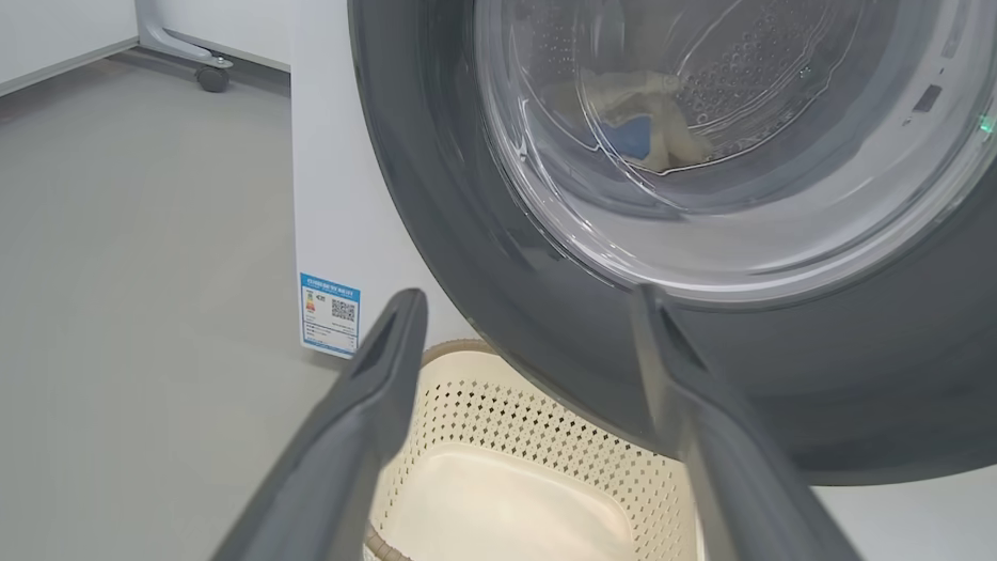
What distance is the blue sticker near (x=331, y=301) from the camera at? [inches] 19.9 in
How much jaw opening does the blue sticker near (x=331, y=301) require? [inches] 2.2 in
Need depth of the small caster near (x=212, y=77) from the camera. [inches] 37.9 in
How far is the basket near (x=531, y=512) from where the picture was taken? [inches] 20.4 in
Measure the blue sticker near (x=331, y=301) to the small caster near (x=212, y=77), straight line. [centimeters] 71.0 cm
